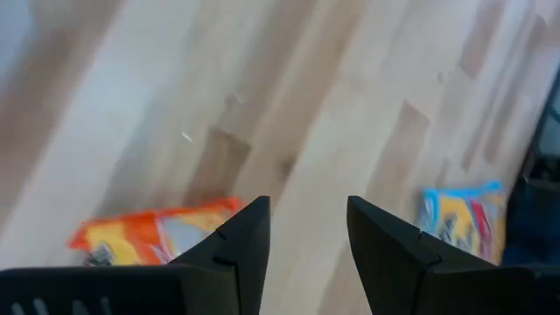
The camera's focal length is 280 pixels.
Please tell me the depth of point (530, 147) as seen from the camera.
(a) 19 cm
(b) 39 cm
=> (b) 39 cm
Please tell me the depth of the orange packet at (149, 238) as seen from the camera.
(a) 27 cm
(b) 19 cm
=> (b) 19 cm
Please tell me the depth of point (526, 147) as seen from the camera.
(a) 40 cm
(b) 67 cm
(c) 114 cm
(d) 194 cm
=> (a) 40 cm
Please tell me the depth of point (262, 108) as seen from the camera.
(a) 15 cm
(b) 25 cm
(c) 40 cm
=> (b) 25 cm
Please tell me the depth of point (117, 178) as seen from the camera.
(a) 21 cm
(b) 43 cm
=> (a) 21 cm
